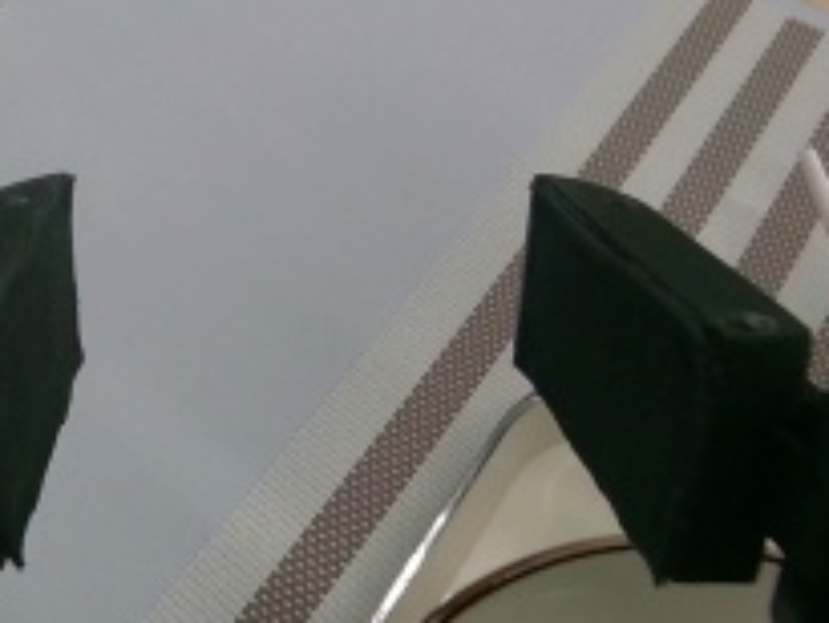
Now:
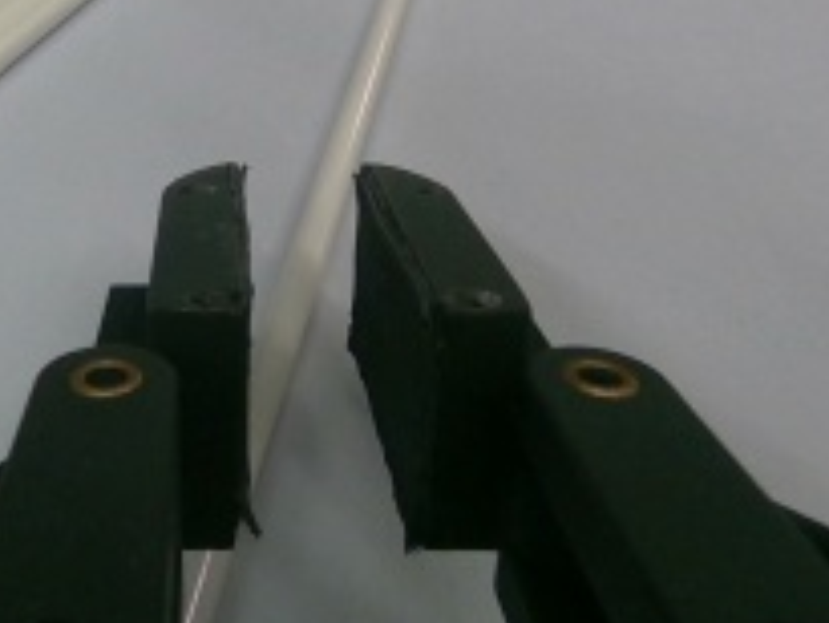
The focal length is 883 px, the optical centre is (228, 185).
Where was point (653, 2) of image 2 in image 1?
[217, 69]
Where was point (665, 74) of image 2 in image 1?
[207, 110]
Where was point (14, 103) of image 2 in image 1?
out of view
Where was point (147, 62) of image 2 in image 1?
out of view
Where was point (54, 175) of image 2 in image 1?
out of view
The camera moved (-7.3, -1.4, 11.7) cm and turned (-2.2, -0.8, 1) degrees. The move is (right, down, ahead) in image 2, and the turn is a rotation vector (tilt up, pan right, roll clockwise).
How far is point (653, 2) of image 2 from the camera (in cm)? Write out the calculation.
Same point in image 1: (217, 69)
Lens distortion: small
With the camera's turn undone = (217, 69) rotated by (2.2, 0.8, -1) degrees = (227, 34)
Parallax in x = 227 − 653 = -426 px
Pixels from centre = 227 − 228 = -1 px
Depth = (focal length × move right − pixels from centre × move ahead) ÷ parallax = (883 × (-7.3) − (-1) × 11.7) ÷ (-426) = (-6445.9 − (-11.7)) ÷ (-426) = -6434.2 ÷ (-426) = 15.1 cm
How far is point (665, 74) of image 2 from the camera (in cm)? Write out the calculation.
Same point in image 1: (207, 110)
Lens distortion: small
With the camera's turn undone = (207, 110) rotated by (2.2, 0.8, -1) degrees = (218, 76)
Parallax in x = 218 − 665 = -447 px
Pixels from centre = 218 − 228 = -10 px
Depth = (focal length × move right − pixels from centre × move ahead) ÷ parallax = (883 × (-7.3) − (-10) × 11.7) ÷ (-447) = (-6445.9 − (-117)) ÷ (-447) = -6328.9 ÷ (-447) = 14.2 cm
